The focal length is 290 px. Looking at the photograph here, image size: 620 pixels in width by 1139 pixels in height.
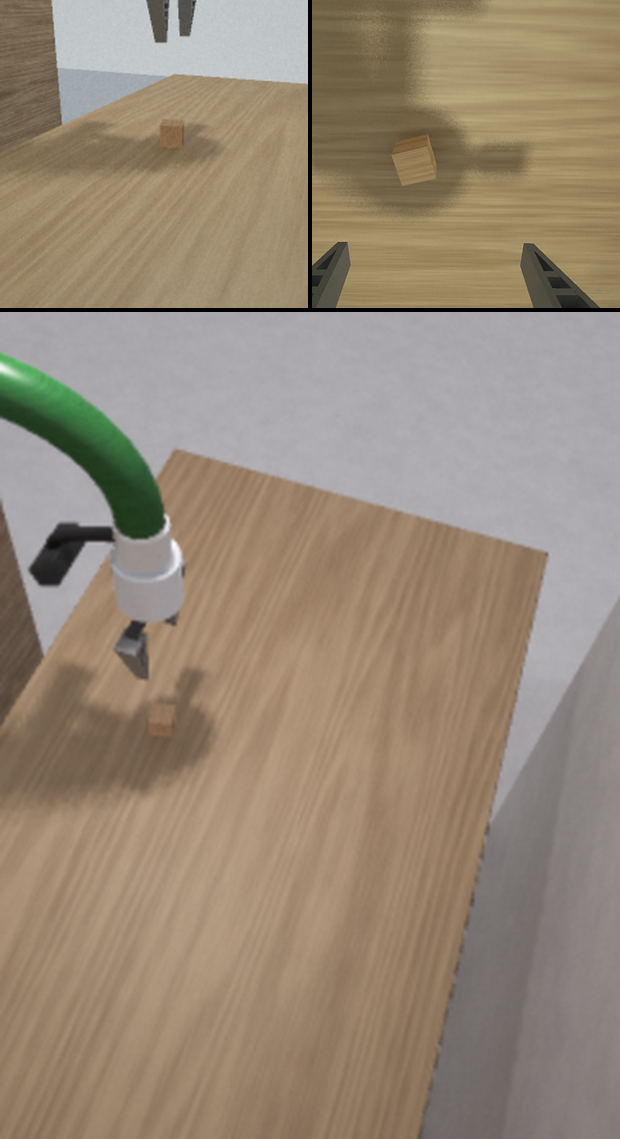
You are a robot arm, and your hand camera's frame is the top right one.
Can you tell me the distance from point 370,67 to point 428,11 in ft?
0.19

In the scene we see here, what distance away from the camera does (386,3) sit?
0.19m

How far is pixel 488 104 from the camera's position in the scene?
0.22 m

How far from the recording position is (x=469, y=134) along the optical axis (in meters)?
0.23

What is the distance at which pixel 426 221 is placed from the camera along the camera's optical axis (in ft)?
0.86

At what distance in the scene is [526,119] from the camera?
9.12 inches

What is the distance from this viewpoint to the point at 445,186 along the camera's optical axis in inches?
9.81

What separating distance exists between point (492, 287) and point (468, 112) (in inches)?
7.50

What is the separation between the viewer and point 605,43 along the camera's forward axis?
0.704 feet

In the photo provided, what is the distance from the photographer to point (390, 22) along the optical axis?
0.19 meters

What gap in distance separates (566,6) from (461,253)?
0.22 meters

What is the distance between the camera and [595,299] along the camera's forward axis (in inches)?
12.66

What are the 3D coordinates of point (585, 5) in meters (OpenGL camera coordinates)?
(0.080, 0.101, -0.203)

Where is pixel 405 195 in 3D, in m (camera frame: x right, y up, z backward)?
(-0.054, -0.037, -0.249)

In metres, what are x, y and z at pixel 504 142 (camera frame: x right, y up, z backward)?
(0.030, 0.010, -0.238)
